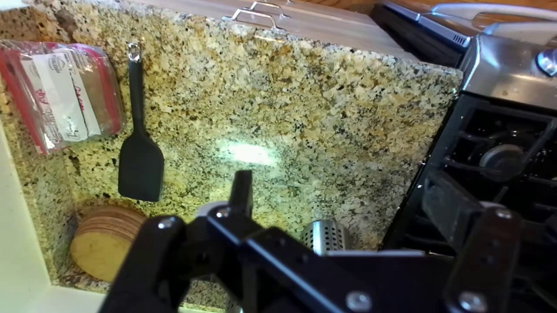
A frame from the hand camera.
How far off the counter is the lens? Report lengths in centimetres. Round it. ~56 cm.
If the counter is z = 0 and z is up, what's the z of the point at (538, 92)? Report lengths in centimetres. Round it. ~3 cm.
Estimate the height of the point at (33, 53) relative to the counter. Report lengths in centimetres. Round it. ~8 cm.
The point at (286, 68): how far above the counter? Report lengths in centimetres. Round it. ~0 cm.
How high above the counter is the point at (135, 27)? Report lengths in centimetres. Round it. ~0 cm.
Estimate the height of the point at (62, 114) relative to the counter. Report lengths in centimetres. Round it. ~8 cm.
